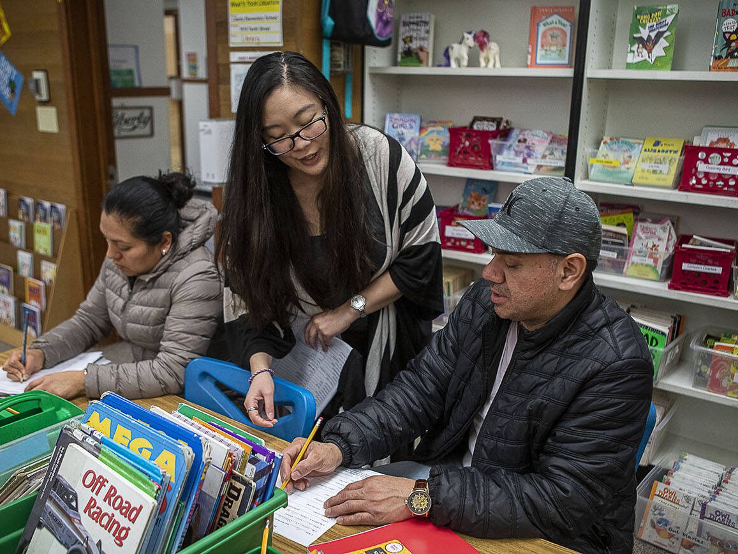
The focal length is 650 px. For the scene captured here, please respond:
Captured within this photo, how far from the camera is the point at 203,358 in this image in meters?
1.80

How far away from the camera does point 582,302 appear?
4.38 ft

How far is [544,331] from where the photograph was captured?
4.40 ft

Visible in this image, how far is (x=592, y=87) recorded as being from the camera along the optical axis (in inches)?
103

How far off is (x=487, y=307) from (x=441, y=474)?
45 cm

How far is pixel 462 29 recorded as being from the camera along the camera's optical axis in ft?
9.98

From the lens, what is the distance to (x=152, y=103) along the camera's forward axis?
422 centimetres

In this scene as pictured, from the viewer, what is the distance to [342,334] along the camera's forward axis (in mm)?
1901

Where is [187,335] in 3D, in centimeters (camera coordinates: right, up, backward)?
(-52, -17, -188)

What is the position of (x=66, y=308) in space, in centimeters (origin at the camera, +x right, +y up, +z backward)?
(-181, -19, -389)

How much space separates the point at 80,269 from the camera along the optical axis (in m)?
3.89

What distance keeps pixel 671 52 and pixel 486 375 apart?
1.65 m

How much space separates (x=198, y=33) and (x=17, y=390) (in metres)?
5.31

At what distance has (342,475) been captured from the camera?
4.54 feet

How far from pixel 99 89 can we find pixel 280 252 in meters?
2.54

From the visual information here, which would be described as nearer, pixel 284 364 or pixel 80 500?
pixel 80 500

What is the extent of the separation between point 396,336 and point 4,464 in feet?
3.51

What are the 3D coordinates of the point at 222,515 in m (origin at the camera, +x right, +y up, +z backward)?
(-0.23, -0.37, -1.02)

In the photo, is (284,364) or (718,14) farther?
(718,14)

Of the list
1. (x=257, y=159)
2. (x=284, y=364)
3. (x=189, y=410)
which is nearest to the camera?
(x=189, y=410)

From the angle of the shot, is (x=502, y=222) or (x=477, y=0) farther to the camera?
(x=477, y=0)

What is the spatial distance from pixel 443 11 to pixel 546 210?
83.4 inches

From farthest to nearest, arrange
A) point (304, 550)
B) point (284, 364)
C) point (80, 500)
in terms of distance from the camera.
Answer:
point (284, 364) > point (304, 550) > point (80, 500)
